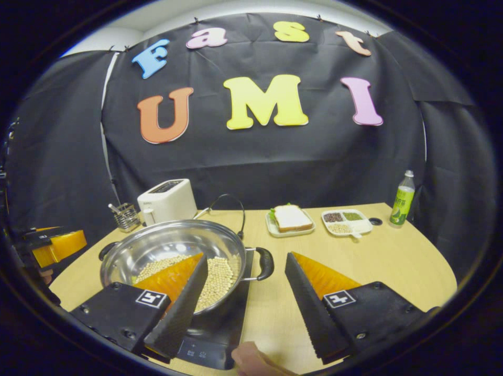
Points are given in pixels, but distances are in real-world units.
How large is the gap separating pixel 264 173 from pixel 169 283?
687 mm

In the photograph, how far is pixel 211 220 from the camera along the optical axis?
60.0cm

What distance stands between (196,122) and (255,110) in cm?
27.7

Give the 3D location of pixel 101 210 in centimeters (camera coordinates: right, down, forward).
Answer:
(-74.9, 12.6, 58.1)

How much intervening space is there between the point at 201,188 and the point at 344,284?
2.481 feet

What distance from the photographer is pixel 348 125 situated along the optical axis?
63.6cm

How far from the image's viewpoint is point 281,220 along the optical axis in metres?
0.507

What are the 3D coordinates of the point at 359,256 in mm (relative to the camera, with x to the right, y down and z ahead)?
(285, 201, 340)

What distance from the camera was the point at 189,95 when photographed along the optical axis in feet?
2.138

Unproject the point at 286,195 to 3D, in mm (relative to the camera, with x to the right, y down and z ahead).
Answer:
(162, 40, 769)

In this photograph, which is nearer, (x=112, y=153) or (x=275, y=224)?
(x=275, y=224)

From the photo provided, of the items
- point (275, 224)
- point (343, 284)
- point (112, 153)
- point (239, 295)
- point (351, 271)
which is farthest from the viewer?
point (112, 153)

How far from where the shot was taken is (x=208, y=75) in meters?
0.639

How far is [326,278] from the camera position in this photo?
90 millimetres

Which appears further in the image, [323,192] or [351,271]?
[323,192]

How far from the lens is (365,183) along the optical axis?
2.311ft

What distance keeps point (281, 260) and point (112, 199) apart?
822 mm

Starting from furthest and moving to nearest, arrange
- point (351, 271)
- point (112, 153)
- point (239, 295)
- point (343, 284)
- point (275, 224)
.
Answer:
point (112, 153)
point (275, 224)
point (351, 271)
point (239, 295)
point (343, 284)

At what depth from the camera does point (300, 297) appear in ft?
0.289

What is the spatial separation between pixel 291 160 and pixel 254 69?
1.822 feet

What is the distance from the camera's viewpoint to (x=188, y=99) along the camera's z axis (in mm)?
656

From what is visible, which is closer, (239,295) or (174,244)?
(239,295)

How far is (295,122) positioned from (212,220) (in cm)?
58.5
